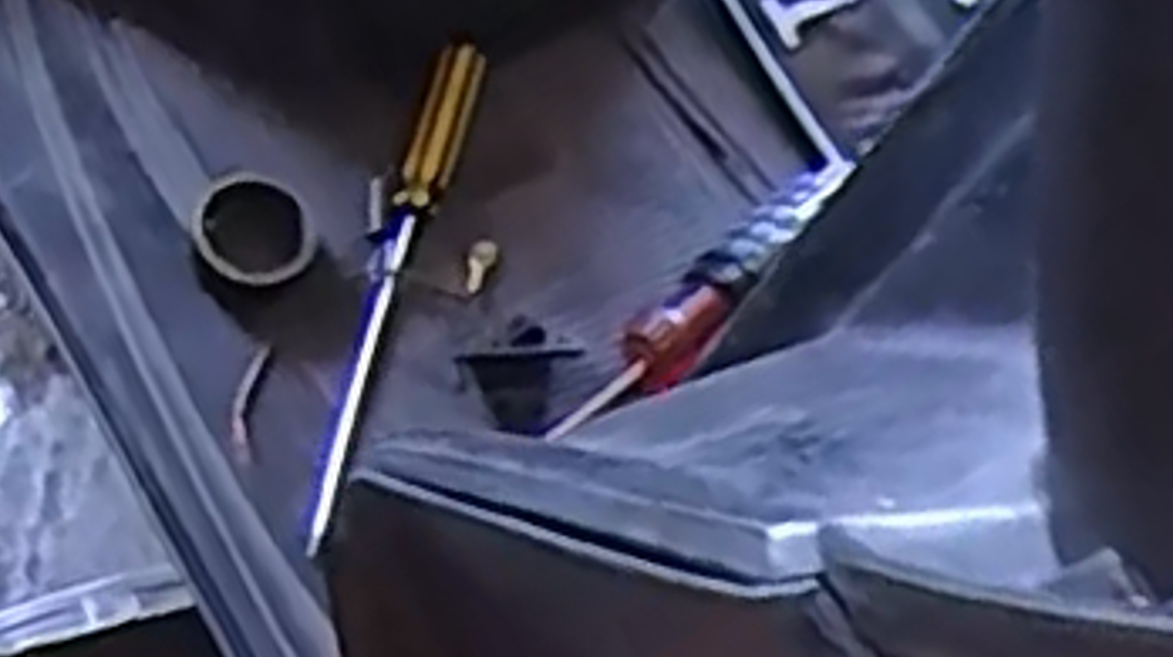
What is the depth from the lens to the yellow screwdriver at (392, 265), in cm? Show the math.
Opposite edges: (480, 52), (307, 551)
Physical span parallel to the image plane ≈ 16.8 cm
Span in pixels = √((480 − 307)² + (551 − 52)²) = 528 px
Focal length ≈ 1930 px
Distance = focal length × physical span ÷ span in pixels = 1930 × 16.8 ÷ 528 = 61.4 cm
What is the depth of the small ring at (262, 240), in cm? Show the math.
Opposite edges: (189, 232), (317, 233)
Physical span parallel to the image plane ≈ 4.0 cm
Span in pixels = √((317 − 189)² + (233 − 232)²) = 128 px
Distance = focal length × physical span ÷ span in pixels = 1930 × 4.0 ÷ 128 = 60.3 cm
